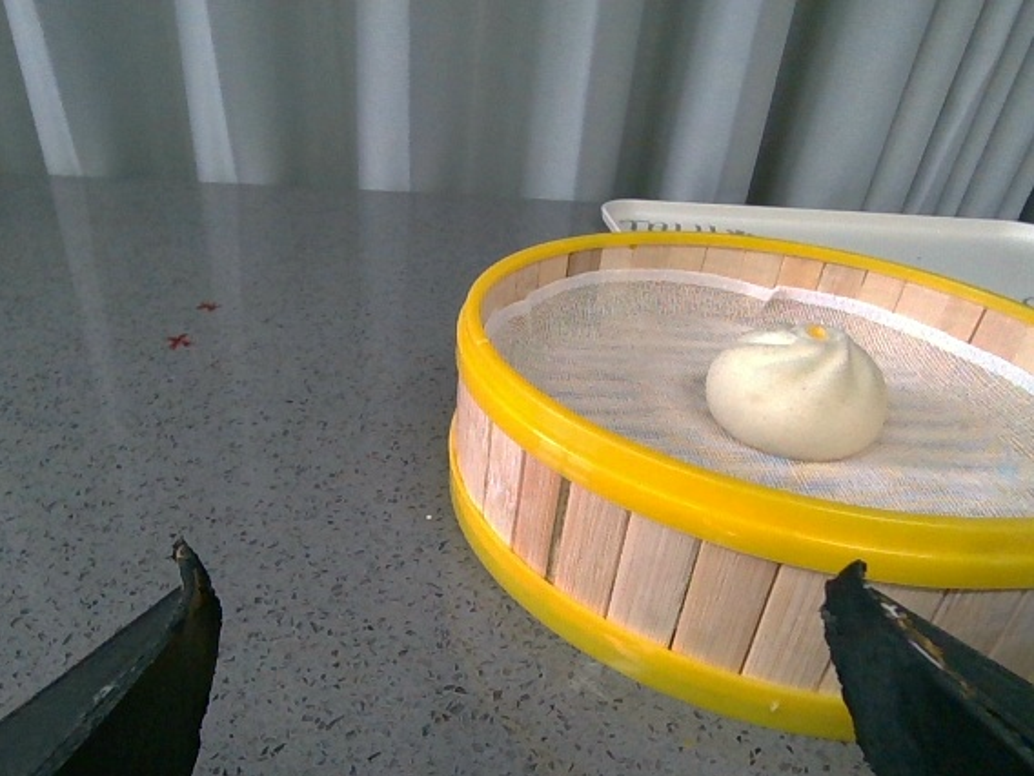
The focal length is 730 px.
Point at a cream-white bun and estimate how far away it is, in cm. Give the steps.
Pixel: (798, 392)
Endpoints: (797, 326), (797, 459)
Span in the image = 459 - 326 = 133 px
True span: about 4.6 cm
Distance from the camera = focal length * true span / span in the image = 730 * 4.6 / 133 = 25.2 cm
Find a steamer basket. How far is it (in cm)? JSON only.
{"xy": [676, 569], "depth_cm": 17.7}
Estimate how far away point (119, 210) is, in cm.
58.0
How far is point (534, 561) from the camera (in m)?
0.211
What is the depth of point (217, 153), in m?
0.660
